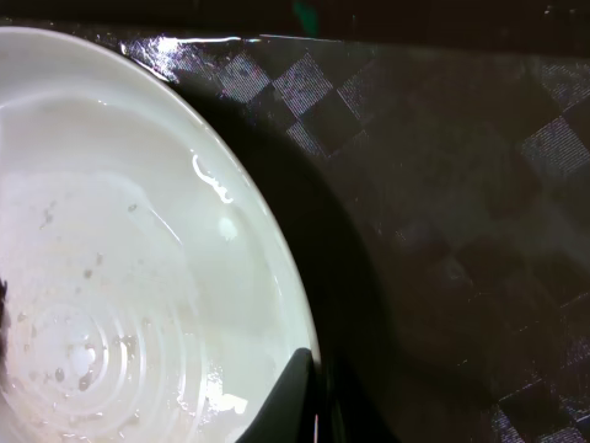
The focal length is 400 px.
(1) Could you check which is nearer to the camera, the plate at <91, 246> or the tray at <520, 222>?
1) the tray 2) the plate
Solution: 1)
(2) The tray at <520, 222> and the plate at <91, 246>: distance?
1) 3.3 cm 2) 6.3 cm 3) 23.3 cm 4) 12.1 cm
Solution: 4)
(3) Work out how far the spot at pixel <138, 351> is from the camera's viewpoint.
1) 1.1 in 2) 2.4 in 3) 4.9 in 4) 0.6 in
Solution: 3)
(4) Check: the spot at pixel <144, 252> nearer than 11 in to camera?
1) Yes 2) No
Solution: 1)
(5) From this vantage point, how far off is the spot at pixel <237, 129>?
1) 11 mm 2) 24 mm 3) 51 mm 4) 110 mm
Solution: 4)
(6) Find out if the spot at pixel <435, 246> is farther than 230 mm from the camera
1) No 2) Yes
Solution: 1)
